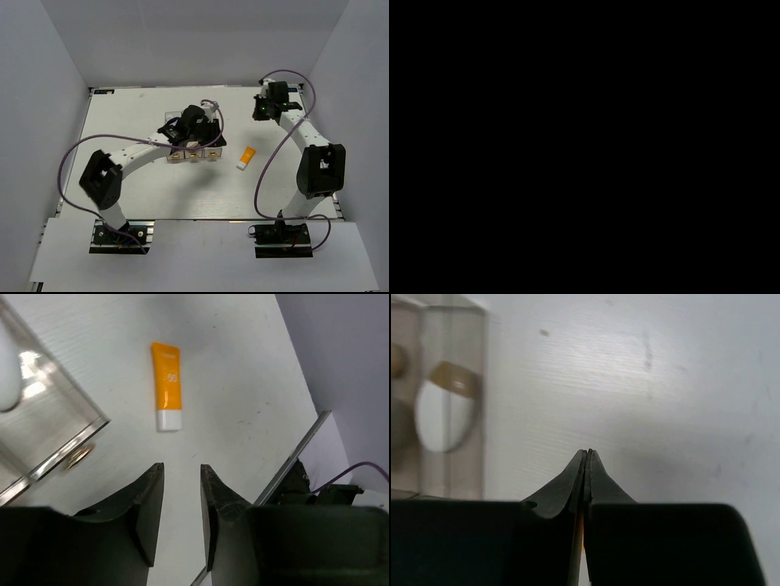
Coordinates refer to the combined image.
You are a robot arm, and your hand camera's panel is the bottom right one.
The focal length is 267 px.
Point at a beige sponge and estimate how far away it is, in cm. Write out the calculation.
Location: (391, 361)
Edges: (394, 344), (394, 377)
Size in the image = 377 - 344 = 33 px
True size ≈ 3.7 cm
Depth = focal length * true size / size in the image = 267 * 3.7 / 33 = 29.9 cm
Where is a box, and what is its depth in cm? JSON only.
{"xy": [449, 301], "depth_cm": 29.0}
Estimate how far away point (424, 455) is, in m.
0.315
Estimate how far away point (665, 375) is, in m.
0.267
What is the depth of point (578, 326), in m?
0.274
